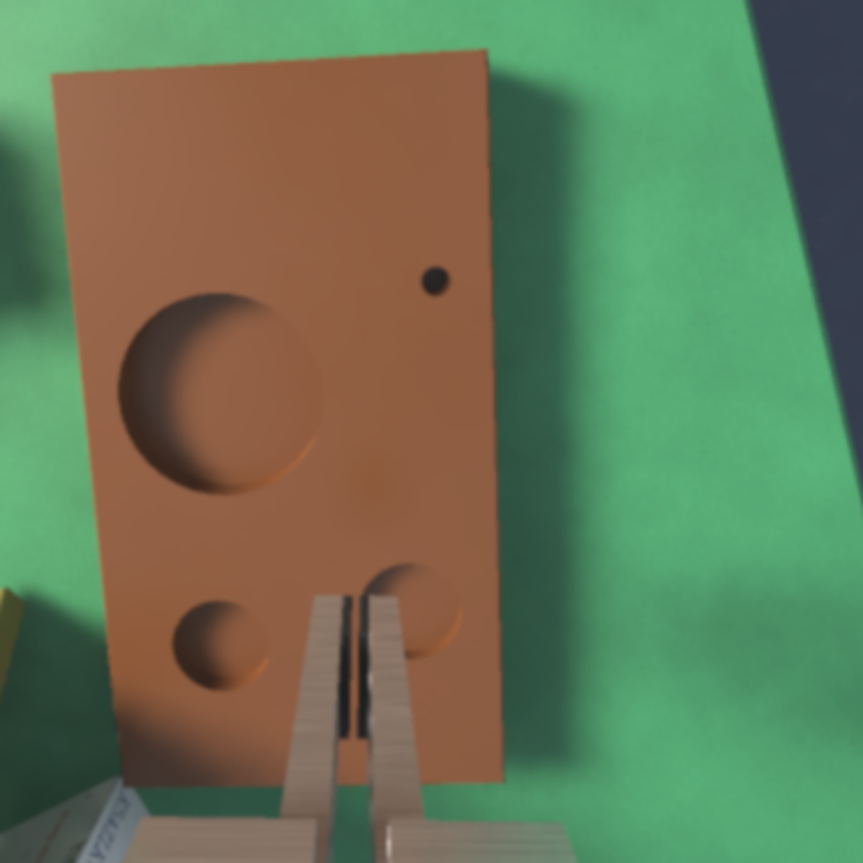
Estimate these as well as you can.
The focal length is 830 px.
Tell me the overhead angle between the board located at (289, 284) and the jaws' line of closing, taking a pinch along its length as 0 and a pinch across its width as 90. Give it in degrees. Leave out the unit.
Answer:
86
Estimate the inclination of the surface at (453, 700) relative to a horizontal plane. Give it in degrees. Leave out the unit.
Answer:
0
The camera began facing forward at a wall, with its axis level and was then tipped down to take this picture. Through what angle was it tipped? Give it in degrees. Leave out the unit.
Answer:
75
